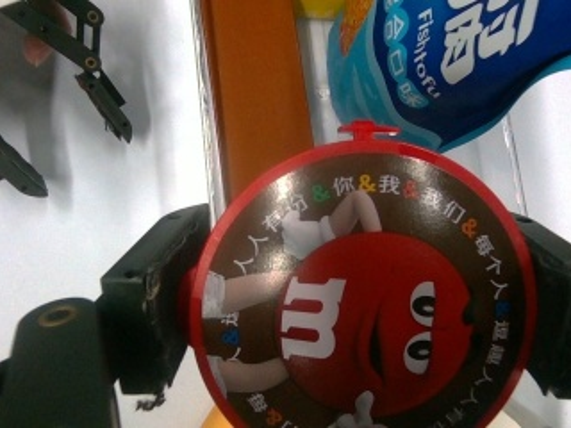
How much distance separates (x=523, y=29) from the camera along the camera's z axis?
101mm

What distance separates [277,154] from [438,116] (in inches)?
3.04

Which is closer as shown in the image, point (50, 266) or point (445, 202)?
point (445, 202)

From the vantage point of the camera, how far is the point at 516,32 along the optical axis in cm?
10.4

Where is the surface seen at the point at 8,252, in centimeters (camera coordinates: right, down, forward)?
(-16.4, 2.3, 23.6)

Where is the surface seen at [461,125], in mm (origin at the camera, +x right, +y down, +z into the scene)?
(68, -34, 146)

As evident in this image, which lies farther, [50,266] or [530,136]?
[530,136]

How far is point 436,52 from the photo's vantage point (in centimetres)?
13.6

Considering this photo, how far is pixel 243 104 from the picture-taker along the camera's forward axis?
0.20 metres

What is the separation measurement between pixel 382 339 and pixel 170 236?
0.05 metres

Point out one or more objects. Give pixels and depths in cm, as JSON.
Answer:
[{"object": "round candy tin", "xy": [361, 295], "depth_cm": 7.2}]

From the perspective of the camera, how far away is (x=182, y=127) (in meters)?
0.25

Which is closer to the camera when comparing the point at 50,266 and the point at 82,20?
the point at 82,20

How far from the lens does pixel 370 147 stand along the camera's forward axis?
2.74 inches

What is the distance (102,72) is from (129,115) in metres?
0.04

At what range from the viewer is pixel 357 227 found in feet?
0.23

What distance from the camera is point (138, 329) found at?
70 mm

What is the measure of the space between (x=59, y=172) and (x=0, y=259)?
0.200 feet
